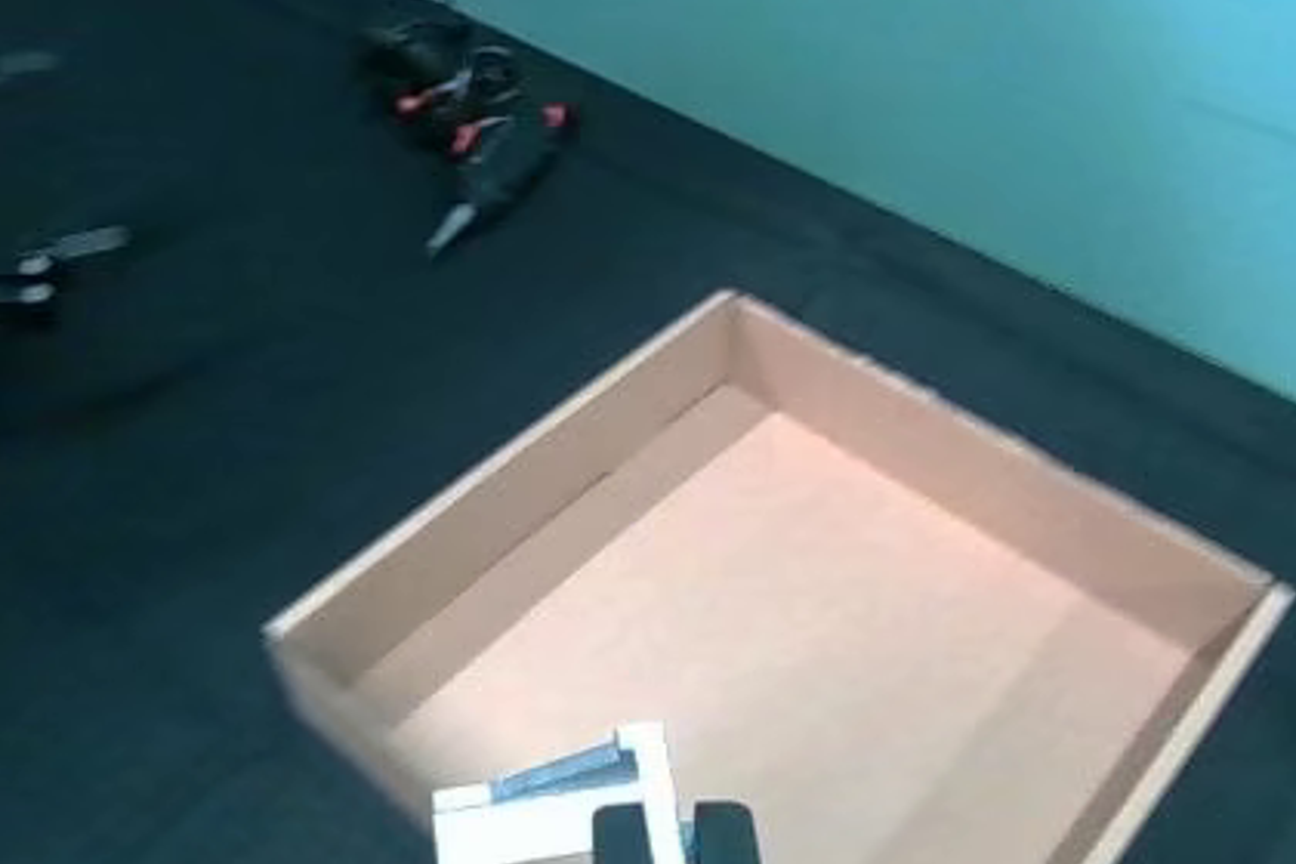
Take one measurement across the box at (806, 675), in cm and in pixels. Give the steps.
Physical size ≈ 20.2 cm
Edge pixels: (452, 486), (1124, 846)
Size in the image = √((1124 - 452)² + (846 - 486)²) = 762 px
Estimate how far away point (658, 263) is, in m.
0.51
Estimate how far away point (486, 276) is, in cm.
50.2
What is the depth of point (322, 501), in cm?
41.6
